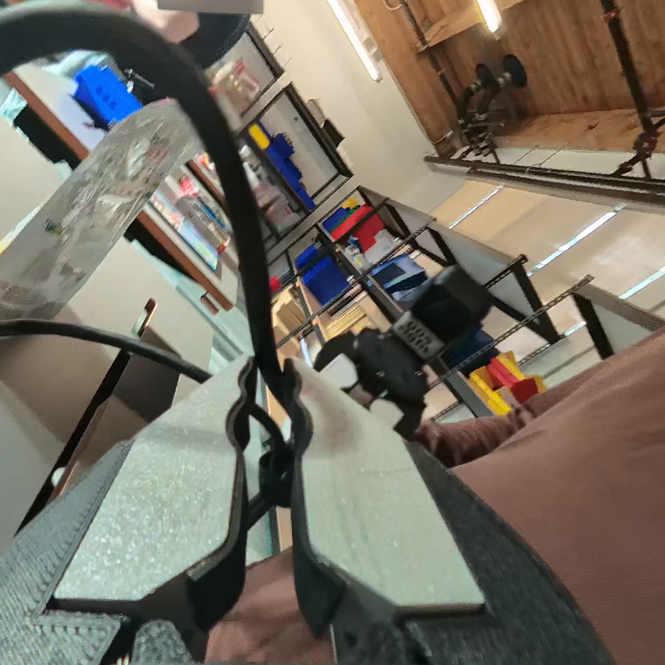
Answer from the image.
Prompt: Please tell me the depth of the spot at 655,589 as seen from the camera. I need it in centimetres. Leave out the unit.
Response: 22.2

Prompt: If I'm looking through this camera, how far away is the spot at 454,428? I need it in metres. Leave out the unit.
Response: 0.484

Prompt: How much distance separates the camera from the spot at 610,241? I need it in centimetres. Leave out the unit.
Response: 316.7

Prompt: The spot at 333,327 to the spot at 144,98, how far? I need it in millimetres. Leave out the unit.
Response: 2147

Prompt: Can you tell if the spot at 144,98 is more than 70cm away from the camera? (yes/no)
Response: Yes.

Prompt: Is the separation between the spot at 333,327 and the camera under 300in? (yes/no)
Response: Yes.

